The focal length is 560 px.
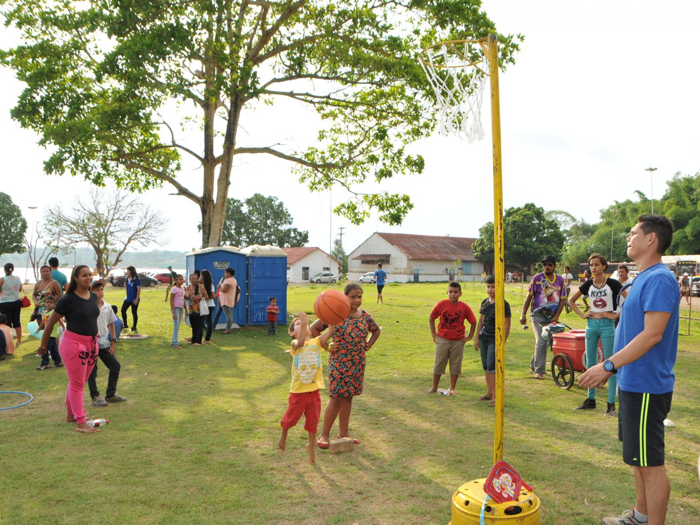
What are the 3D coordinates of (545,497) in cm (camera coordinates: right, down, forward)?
(163, 196, 466)

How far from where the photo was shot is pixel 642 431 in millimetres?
3698

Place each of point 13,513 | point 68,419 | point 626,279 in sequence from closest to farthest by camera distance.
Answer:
point 13,513, point 68,419, point 626,279

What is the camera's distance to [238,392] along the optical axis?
8.65 meters

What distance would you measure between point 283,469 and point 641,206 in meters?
84.1

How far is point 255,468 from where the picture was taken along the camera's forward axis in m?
5.43

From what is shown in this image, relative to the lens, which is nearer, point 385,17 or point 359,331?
point 359,331

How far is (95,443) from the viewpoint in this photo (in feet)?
20.3

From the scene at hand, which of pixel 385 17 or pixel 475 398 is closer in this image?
pixel 475 398

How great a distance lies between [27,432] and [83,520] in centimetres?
275

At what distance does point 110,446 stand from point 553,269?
6.87 metres

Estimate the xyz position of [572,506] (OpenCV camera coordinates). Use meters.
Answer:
(1.79, 1.96, 4.49)

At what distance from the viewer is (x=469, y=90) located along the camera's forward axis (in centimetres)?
463

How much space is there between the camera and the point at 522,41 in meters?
15.4

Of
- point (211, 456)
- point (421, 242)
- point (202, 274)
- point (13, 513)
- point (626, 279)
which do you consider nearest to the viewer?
point (13, 513)

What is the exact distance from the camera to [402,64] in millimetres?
15529

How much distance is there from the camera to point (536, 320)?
9432 mm

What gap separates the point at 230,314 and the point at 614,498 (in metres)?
11.9

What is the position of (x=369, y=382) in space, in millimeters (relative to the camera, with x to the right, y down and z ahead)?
(325, 2012, 9448)

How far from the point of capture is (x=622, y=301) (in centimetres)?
736

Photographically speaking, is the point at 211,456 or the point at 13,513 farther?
the point at 211,456

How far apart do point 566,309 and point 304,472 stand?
765 inches

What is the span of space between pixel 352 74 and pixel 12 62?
946 centimetres
